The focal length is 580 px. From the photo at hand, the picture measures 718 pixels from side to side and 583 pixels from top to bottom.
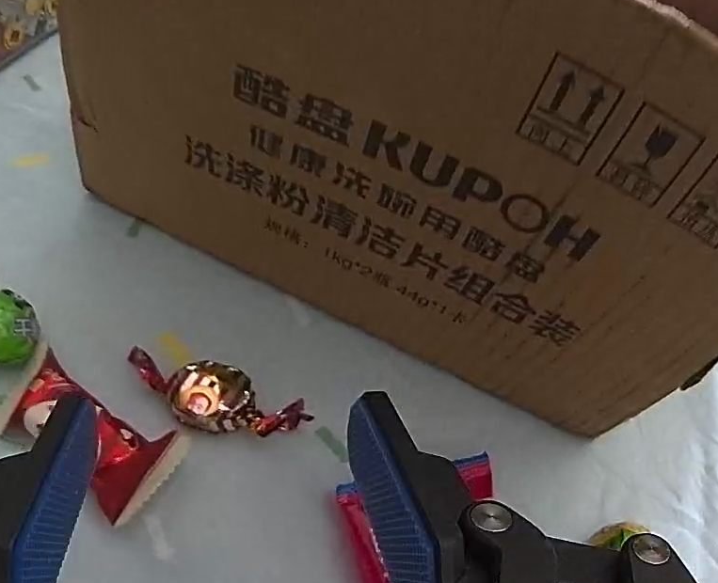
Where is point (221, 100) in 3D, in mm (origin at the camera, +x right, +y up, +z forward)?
(-36, 52, 150)

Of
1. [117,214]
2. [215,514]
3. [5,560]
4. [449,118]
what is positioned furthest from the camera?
[117,214]

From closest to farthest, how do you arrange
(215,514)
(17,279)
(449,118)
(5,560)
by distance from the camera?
(5,560), (449,118), (215,514), (17,279)

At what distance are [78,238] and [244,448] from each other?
104 mm

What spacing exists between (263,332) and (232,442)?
43 mm

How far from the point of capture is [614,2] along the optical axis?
0.093 metres

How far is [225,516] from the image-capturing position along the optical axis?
0.166 m

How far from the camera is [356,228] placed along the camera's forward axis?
171 millimetres

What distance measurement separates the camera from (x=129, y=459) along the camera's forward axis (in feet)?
0.497

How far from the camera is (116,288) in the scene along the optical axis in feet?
0.650

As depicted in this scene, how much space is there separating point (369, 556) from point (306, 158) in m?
0.117

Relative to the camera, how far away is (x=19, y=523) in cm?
6.9

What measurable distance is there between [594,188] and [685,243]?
0.093ft

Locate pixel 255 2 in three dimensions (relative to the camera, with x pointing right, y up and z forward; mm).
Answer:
(-22, 67, 121)

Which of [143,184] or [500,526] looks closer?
[500,526]

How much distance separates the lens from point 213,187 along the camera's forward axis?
0.181 metres

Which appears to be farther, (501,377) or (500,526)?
(501,377)

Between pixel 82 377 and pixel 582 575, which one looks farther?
pixel 82 377

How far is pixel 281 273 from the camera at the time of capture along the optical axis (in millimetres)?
204

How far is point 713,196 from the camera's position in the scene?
0.114m

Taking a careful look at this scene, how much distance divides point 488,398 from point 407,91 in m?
0.126

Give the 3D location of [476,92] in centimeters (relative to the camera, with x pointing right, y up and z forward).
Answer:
(2.7, 4.2, 12.1)

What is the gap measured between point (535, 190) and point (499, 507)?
7.8cm
